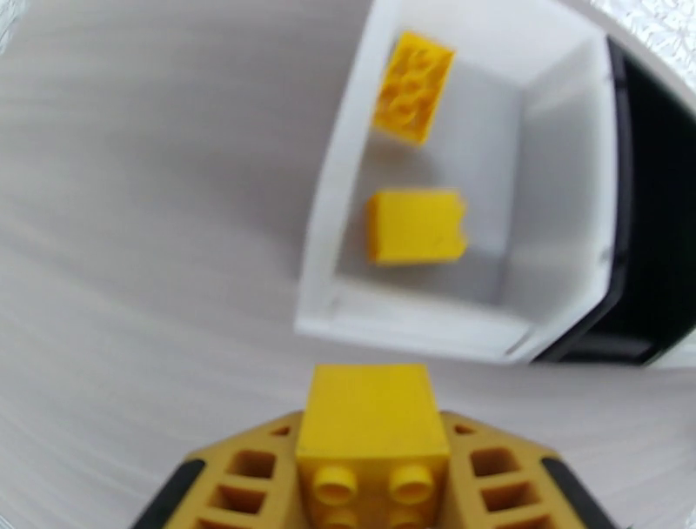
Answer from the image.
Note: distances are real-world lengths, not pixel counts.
Query: How far is the spot at (120, 336) located from the spot at (244, 357)?
Result: Approximately 7.8 cm
Query: Distance from camera: which is greater, the spot at (244, 357) or the spot at (322, 265)?
Result: The spot at (244, 357)
Query: Looking at this photo, what's the depth of the spot at (206, 59)?
Result: Approximately 17.9 cm
